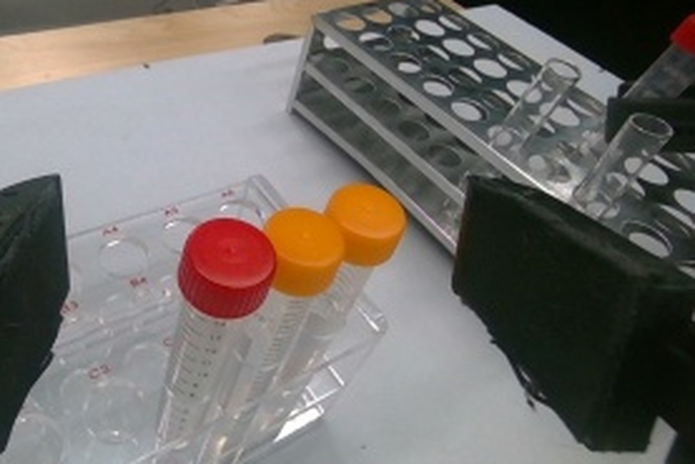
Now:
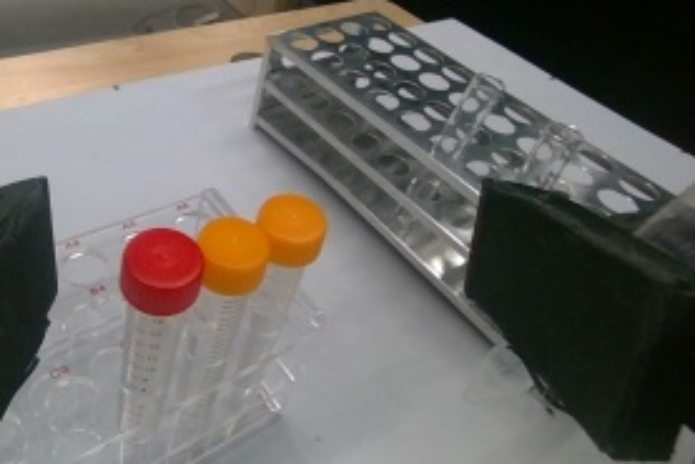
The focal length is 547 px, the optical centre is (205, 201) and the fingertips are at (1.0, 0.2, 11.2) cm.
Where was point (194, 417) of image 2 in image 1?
[236, 422]
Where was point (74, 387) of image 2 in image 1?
[114, 388]
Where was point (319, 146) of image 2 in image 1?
[358, 134]
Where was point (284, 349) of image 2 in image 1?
[341, 354]
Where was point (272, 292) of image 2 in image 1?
[336, 292]
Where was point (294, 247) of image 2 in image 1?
[371, 243]
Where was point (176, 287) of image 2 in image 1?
[246, 286]
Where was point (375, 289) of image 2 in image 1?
[421, 288]
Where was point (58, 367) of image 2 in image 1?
[98, 366]
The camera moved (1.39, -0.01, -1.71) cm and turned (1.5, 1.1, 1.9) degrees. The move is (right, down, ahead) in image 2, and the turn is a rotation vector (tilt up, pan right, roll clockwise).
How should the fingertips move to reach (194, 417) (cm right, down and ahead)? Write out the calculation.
Match in image 1: (236, 422)
Lens distortion: small
Corrected for the turn = (236, 422) rotated by (-1.5, -1.1, -1.9) degrees = (233, 438)
Shift in x = 233 - 194 = 39 px
Pixels from centre = 233 - 205 = 28 px
Depth = (focal length · move right - pixels from centre · move ahead) / shift = (547 · 1.39 - 28 · (-1.71)) / 39 = (760.33 - (-47.88)) / 39 = 808.21 / 39 = 20.7 cm
Right of the camera = (x - centre x) · depth / focal length = (194 - 205) · 20.7 / 547 = -0.4 cm
Down from the camera = (y - centre y) · depth / focal length = (417 - 201) · 20.7 / 547 = 8.2 cm
Offset = (right, down, depth) - fingertips = (-0.4, 8.2, 20.7) - (1.0, 0.2, 11.2) = (-1.4, 8.0, 9.5) cm
Between the fingers? no
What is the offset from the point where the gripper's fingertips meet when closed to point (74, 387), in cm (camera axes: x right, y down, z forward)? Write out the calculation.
Match in image 1: (114, 388)
Lens distortion: small
Corrected for the turn = (114, 388) rotated by (-1.5, -1.1, -1.9) degrees = (109, 408)
Shift in x = 109 - 74 = 35 px
Pixels from centre = 109 - 205 = -96 px
Depth = (focal length · move right - pixels from centre · move ahead) / shift = (547 · 1.39 - (-96) · (-1.71)) / 35 = (760.33 - 164.16) / 35 = 596.17 / 35 = 17.0 cm
Right of the camera = (x - centre x) · depth / focal length = (74 - 205) · 17.0 / 547 = -4.1 cm
Down from the camera = (y - centre y) · depth / focal length = (387 - 201) · 17.0 / 547 = 5.8 cm
Offset = (right, down, depth) - fingertips = (-4.1, 5.8, 17.0) - (1.0, 0.2, 11.2) = (-5.1, 5.6, 5.8) cm
Between the fingers? no
